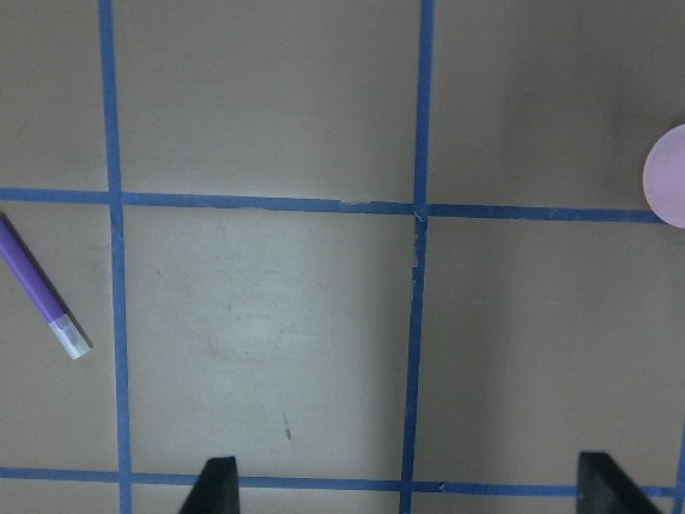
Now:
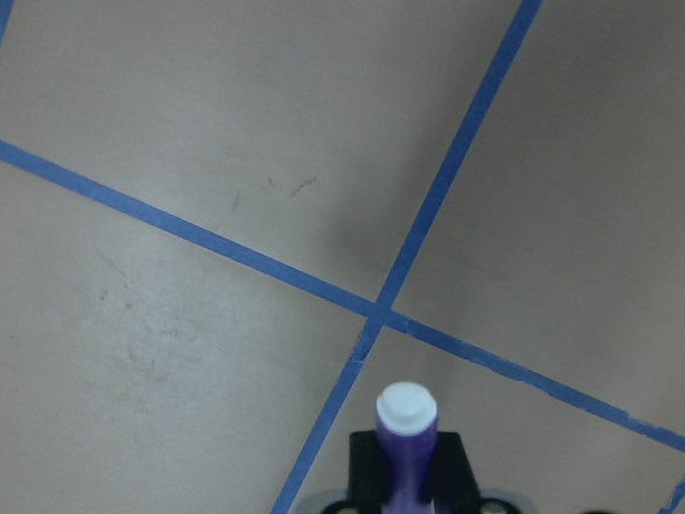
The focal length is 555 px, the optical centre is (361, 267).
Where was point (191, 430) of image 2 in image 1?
[31, 334]
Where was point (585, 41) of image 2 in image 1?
out of view
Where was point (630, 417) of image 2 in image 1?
[342, 202]
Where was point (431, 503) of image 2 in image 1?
on the gripper
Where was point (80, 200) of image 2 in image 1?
out of view
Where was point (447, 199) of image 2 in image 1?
[119, 96]
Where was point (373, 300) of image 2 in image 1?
[106, 189]
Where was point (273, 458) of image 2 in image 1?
[97, 335]
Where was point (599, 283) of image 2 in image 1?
[258, 110]
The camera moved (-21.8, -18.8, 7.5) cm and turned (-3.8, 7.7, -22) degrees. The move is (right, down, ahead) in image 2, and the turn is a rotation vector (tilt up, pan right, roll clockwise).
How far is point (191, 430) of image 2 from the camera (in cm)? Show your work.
Same point in image 1: (31, 334)
Lens distortion: small
Without the rotation = (31, 334) rotated by (3.8, -7.7, 22) degrees = (-73, 146)
Shift in y = 146 - 430 = -284 px
Pixels from centre = 146 - 267 = -121 px
Depth = (focal length × move down - pixels from centre × move ahead) / shift = (555 × (-18.8) - (-121) × 7.5) / (-284) = (-10434 - (-907.5)) / (-284) = -9526.5 / (-284) = 33.5 cm
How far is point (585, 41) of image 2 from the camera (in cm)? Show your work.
Same point in image 1: out of view, so can't triangulate
Depth ≈ 29.5 cm
